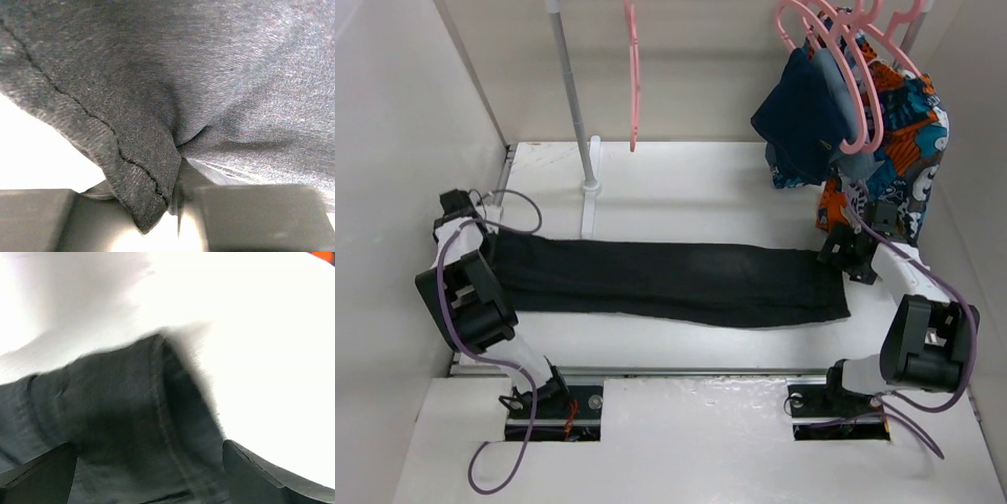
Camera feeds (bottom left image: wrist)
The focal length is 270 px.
The z-distance from the camera to the trousers at pixel <122, 424> is 14.6 centimetres.
To grasp the trousers at pixel <122, 424>, the jaws have to slide left.
